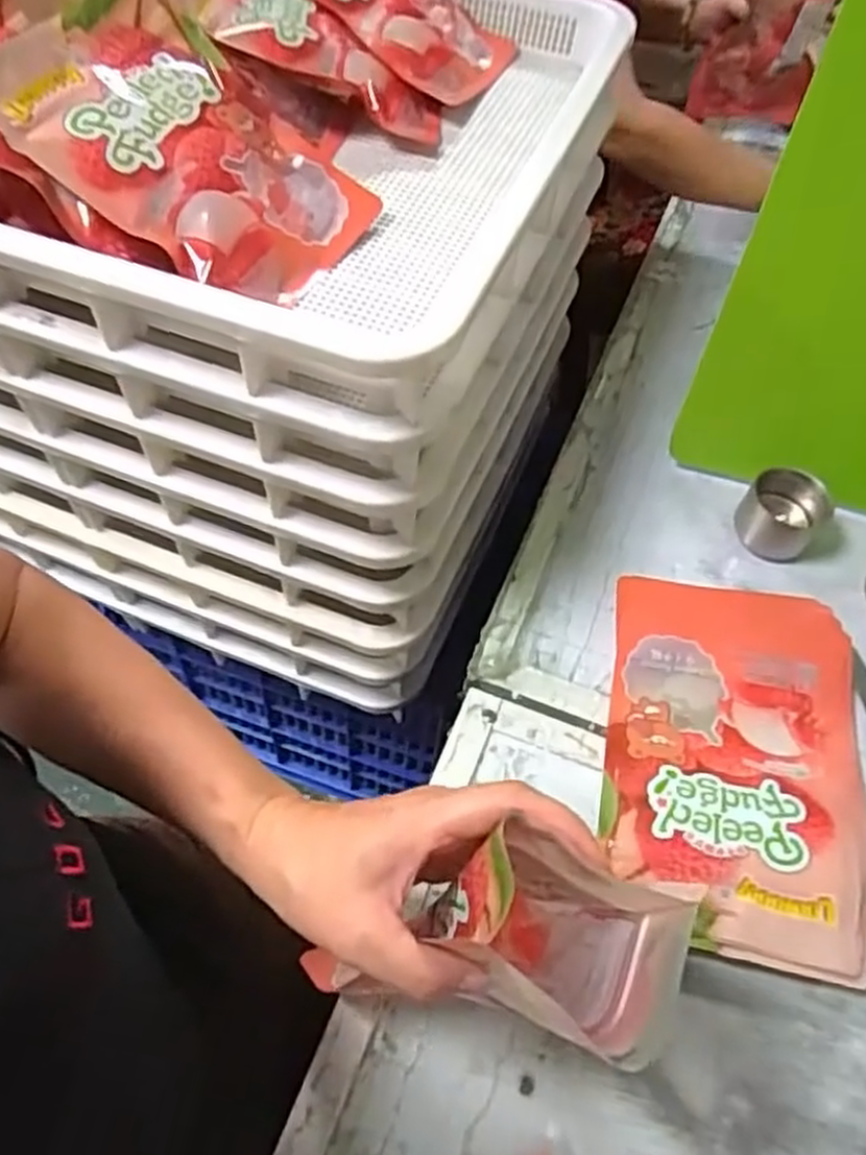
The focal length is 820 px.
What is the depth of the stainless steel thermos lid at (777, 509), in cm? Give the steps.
Endpoints: (808, 473), (756, 556)
Real size: about 8.0 cm
Size in the image = sqrt((808 - 756)^2 + (556 - 473)^2) = 98 px
Distance from the camera = focal length * real size / size in the image = 820 * 8.0 / 98 = 66.9 cm
